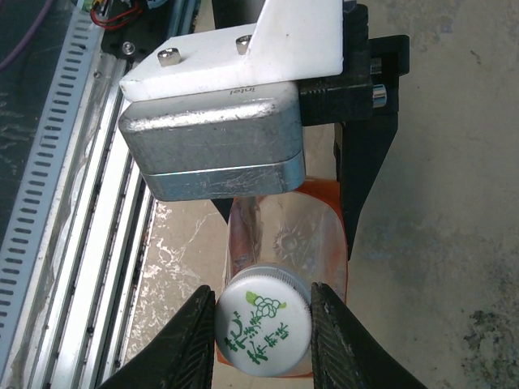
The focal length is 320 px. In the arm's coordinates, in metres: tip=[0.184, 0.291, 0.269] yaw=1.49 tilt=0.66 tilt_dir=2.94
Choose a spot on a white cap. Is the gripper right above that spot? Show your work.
White cap: at (263, 331)
Spot straight below the gripper: (264, 300)
Gap right in the image ≈ -0.001 m
Gap up in the image ≈ -0.007 m
Image right, in the arm's axes = (cos(yaw), sin(yaw)) = (cos(1.49), sin(1.49)) = (0.081, 0.997)
Image up, in the arm's axes = (-sin(yaw), cos(yaw)) = (-0.997, 0.081)
Move = gap right · image right + gap up · image up = -0.001 · (0.081, 0.997) + (-0.007) · (-0.997, 0.081) = (0.007, -0.002) m
Target = tip + move = (0.184, 0.291) + (0.007, -0.002) = (0.191, 0.289) m
Length of the move = √(0.007² + (-0.002)²) = 0.007 m
Lined up (within 0.02 m)? 0.007 < 0.02, so yes
